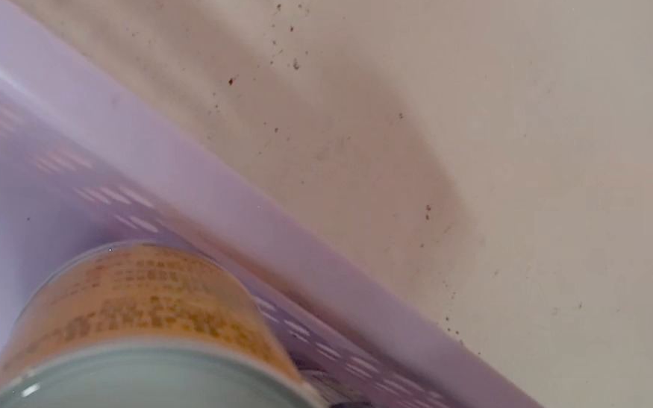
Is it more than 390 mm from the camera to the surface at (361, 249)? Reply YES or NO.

NO

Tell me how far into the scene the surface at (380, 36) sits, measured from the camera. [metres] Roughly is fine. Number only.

0.22

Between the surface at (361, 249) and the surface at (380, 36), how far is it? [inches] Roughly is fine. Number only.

3

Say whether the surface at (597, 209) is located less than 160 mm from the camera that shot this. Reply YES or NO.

NO

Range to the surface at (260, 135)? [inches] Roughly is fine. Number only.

8

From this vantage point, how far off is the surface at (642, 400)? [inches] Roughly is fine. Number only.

14

